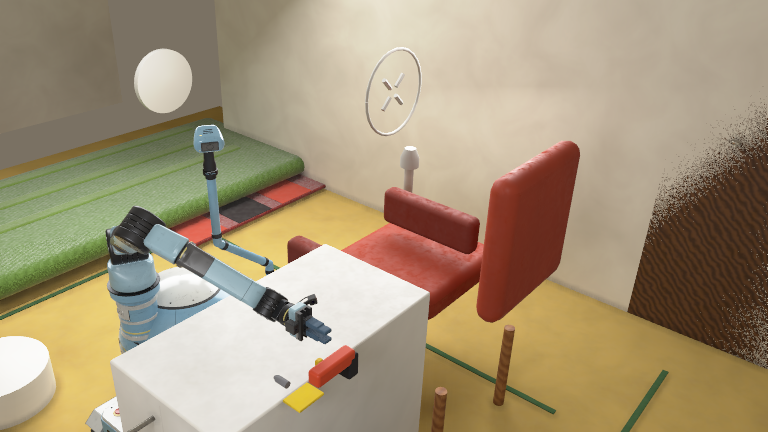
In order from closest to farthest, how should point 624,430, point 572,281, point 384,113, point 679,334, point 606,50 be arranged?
point 624,430 → point 606,50 → point 679,334 → point 572,281 → point 384,113

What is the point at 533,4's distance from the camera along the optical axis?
3669 millimetres

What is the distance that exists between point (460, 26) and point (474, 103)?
45.8 centimetres

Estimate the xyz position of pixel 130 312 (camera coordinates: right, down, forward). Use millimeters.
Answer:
(-938, 357, 2532)

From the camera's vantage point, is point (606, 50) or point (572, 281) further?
point (572, 281)

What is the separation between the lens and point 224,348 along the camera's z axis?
7.040 feet

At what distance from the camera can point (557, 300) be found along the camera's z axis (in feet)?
13.24

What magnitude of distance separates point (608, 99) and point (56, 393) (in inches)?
121.79

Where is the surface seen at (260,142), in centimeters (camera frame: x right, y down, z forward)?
(-99.7, -59.3, 552.4)

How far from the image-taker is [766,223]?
330.8 centimetres

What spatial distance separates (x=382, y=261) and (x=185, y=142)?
9.348ft

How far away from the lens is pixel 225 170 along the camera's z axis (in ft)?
16.47

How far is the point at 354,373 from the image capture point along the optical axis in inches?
79.72

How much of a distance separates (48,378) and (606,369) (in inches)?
106.33

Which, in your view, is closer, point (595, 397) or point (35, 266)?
point (595, 397)

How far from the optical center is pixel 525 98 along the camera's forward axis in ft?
12.78

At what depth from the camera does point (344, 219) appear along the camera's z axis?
482.3 cm

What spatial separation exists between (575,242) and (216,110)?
403.9cm

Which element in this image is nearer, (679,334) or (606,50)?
(606,50)

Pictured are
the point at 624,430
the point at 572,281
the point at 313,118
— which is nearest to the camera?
the point at 624,430

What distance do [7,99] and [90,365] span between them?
3.58 m

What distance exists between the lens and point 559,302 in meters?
4.02

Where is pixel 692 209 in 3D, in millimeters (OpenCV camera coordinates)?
(1583, -33, 3511)
